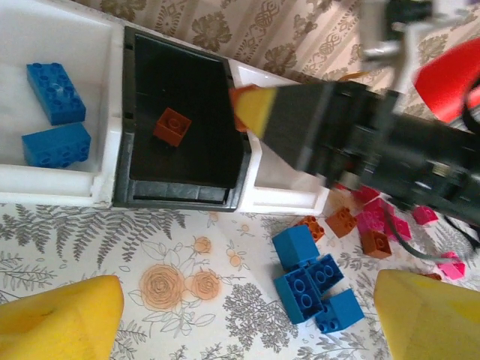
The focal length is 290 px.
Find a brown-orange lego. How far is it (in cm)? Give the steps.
Position in the image: (342, 223)
Opposite edges: (335, 213), (349, 232)
Size in pixels = sqrt((349 - 335)**2 + (232 - 213)**2) = 24 px
True size ~ 3.1 cm
Distance from the camera = focal length * true size / size in pixels = 290 * 3.1 / 24 = 37.5 cm
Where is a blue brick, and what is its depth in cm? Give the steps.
Position in the image: (57, 95)
Opposite edges: (39, 101), (71, 84)
Size in pixels = sqrt((71 - 39)**2 + (101 - 84)**2) = 36 px
True size ~ 3.3 cm
Distance from the camera = focal length * true size / size in pixels = 290 * 3.3 / 36 = 26.6 cm
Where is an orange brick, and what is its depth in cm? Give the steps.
Position in the image: (317, 232)
Opposite edges: (302, 219), (320, 237)
Size in pixels = sqrt((320 - 302)**2 + (237 - 219)**2) = 25 px
True size ~ 3.2 cm
Distance from the camera = focal length * true size / size in pixels = 290 * 3.2 / 25 = 37.1 cm
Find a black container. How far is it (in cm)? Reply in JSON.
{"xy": [199, 174], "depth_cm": 33.6}
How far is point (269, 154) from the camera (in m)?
0.419
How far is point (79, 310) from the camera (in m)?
0.072
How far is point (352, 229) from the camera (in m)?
0.425
